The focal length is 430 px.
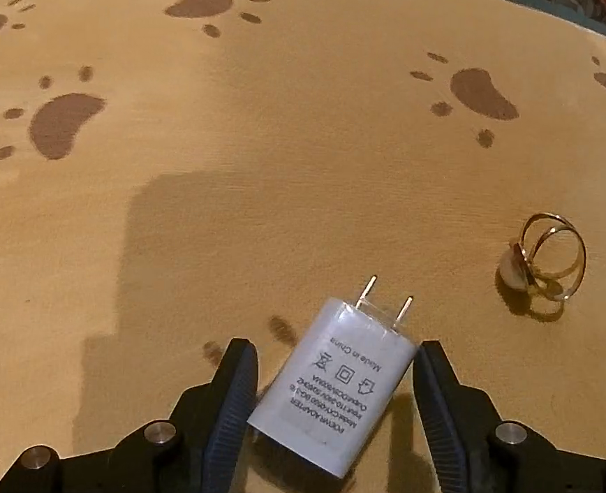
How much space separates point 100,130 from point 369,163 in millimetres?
124

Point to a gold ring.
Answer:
(547, 261)

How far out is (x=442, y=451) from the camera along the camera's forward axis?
0.084 m

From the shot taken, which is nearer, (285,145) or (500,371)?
(500,371)

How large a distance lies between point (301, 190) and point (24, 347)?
0.126 metres

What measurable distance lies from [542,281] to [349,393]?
0.110 metres

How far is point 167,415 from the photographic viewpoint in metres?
0.129

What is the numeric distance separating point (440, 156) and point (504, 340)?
89 millimetres

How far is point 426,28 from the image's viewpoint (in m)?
0.239

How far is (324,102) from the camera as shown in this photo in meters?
0.197

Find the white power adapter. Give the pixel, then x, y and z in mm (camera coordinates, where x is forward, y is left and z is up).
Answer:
[336,397], at (107, -8, -39)

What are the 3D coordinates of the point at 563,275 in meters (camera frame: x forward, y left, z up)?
(0.166, -0.115, -0.013)

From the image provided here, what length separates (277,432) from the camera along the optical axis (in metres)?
0.104

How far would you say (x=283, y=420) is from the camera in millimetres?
105

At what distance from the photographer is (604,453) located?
13.2 centimetres

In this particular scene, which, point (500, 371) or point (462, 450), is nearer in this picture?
point (462, 450)

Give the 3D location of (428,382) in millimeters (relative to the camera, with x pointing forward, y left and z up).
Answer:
(101, -31, -34)

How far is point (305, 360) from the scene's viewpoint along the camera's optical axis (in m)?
0.112

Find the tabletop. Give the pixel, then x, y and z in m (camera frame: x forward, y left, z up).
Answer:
[262,128], at (0.186, 0.018, 0.052)
